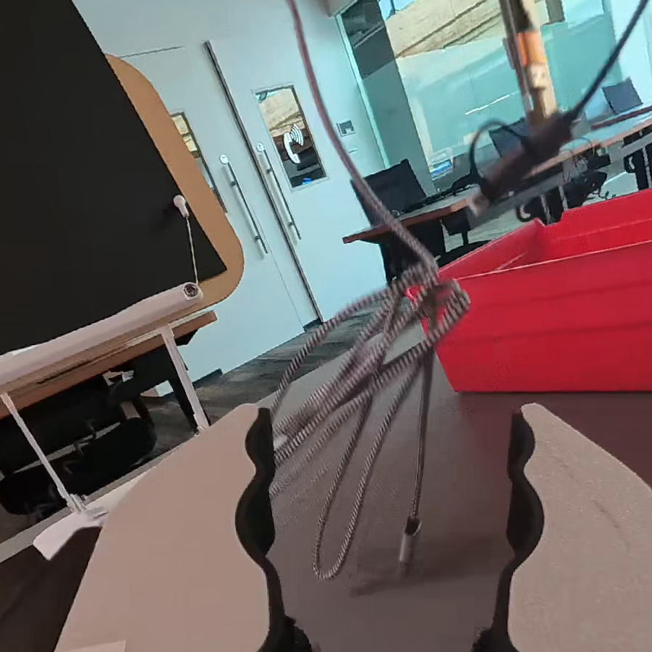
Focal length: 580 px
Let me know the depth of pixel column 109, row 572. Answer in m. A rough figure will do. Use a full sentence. The picture puts pixel column 109, row 572 at a depth of 0.08 m.
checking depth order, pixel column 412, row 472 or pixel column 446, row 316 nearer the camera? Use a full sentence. Between pixel column 412, row 472 and pixel column 446, row 316, the one closer to the camera is pixel column 446, row 316.
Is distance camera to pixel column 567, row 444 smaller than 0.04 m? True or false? False.
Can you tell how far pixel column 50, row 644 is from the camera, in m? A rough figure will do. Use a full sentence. The distance from the camera to pixel column 50, row 644 is 0.07 m.
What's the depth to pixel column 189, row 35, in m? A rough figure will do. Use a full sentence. Pixel column 189, row 35 appears at a camera distance of 5.33 m.
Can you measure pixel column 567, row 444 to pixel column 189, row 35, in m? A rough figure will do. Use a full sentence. Pixel column 567, row 444 and pixel column 189, row 35 sit about 5.74 m from each other.
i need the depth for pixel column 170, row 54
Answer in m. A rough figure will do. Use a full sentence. Pixel column 170, row 54 sits 5.23 m from the camera.
